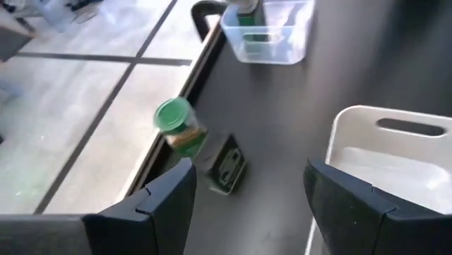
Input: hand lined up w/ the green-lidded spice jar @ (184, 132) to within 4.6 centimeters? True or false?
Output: False.
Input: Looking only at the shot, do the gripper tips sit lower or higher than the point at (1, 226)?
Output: Higher.
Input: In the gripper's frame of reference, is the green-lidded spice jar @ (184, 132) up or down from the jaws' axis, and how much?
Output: 3.7 centimeters down.
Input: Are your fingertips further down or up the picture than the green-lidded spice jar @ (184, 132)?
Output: Down.
